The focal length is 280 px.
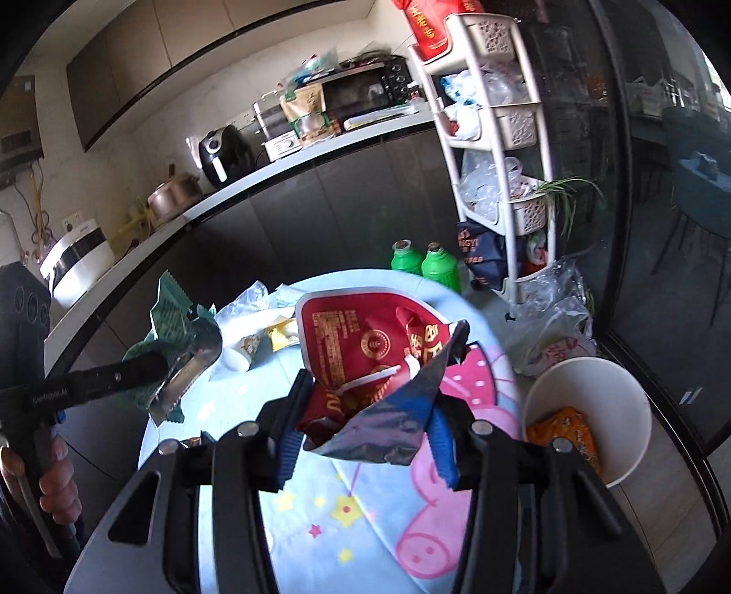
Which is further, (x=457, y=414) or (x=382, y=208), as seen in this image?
(x=382, y=208)

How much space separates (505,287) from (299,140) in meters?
1.08

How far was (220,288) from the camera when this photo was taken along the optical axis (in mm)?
1194

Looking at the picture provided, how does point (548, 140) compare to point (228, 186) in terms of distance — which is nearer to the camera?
point (548, 140)

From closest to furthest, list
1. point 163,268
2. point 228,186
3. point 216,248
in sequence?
point 163,268, point 228,186, point 216,248

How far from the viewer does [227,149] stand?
3.512ft

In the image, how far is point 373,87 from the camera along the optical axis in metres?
1.10

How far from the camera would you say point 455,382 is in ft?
0.87

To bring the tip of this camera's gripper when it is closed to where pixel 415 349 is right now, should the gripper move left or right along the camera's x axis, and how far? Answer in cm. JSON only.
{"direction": "right", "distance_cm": 2.1}

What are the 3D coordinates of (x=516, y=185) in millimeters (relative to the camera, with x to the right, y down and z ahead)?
(501, -395, 786)

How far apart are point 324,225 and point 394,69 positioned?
875 mm

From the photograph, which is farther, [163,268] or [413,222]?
[413,222]

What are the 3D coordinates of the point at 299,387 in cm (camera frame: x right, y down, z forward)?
(-2.6, 3.3, 10.5)

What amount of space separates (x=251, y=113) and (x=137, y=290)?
123.4 centimetres

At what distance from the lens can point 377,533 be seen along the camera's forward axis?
170 mm

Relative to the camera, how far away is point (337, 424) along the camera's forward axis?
0.10 meters

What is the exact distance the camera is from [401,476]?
20.7 cm

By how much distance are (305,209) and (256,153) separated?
515mm

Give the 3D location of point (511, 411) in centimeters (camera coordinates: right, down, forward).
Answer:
(13.2, 9.8, 21.9)

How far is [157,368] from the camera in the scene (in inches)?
5.66

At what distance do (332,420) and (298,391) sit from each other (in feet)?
0.06

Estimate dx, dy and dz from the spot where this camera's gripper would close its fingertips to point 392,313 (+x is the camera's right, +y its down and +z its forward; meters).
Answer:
(0.011, -0.032, 0.003)

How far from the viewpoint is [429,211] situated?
4.063 ft

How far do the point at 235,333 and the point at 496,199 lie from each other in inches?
32.80

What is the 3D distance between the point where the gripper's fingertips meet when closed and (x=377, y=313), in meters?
0.03

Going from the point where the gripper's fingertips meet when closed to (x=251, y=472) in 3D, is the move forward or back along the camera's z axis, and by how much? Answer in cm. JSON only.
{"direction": "back", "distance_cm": 6.6}

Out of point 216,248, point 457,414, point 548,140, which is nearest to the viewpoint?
point 457,414
